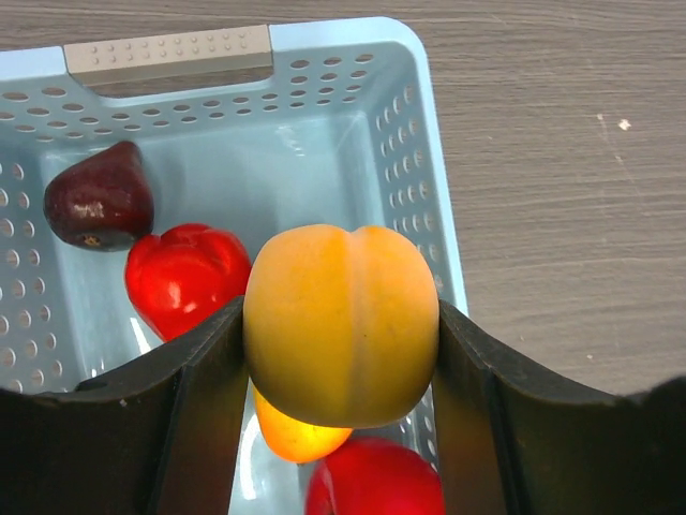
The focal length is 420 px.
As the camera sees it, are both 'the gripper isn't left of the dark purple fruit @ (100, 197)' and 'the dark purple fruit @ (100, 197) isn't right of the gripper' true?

yes

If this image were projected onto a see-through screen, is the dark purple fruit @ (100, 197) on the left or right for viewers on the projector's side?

left

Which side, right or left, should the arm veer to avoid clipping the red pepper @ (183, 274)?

right

